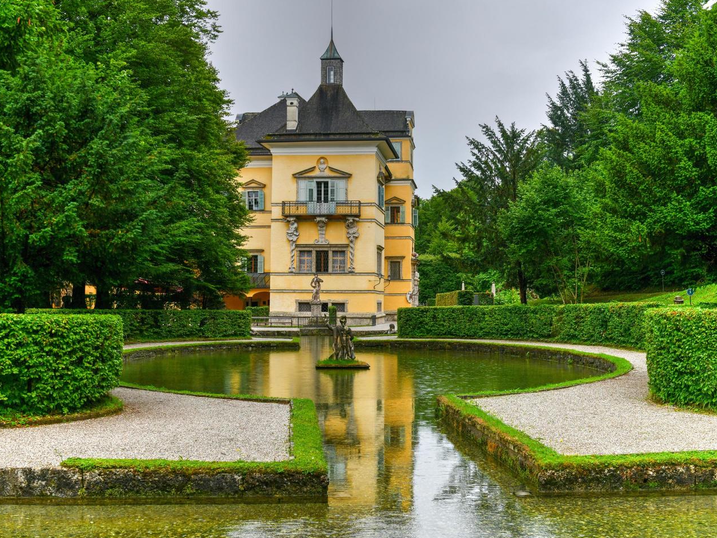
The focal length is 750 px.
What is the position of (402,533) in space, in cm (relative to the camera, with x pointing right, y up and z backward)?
(38, -231, -655)

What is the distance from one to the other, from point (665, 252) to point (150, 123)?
737 inches

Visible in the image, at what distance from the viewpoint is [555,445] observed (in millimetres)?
9124

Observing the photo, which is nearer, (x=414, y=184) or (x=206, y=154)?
(x=206, y=154)

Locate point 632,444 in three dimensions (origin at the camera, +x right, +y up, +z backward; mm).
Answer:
(3356, -2141, -9193)

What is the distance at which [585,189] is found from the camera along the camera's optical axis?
123ft

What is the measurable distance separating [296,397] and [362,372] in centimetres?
550

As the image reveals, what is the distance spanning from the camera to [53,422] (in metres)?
10.4

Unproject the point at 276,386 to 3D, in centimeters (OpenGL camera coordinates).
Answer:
(-182, -261, -1655)

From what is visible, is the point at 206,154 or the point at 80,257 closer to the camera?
the point at 80,257

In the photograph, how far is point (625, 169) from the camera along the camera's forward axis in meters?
19.0

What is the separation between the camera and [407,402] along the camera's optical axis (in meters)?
14.5

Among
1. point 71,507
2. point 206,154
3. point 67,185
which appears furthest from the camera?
point 206,154

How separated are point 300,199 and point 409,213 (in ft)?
36.2

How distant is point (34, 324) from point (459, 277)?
5834 centimetres

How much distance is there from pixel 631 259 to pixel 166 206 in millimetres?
14137

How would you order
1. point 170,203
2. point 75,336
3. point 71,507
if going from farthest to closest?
point 170,203 > point 75,336 > point 71,507

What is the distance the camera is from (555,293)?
1958 inches

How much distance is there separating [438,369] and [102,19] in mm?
17601

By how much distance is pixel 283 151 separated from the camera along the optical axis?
4691cm

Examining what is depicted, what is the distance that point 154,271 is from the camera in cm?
2792

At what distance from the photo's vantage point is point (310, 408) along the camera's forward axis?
11936 millimetres

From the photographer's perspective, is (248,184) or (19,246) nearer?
(19,246)
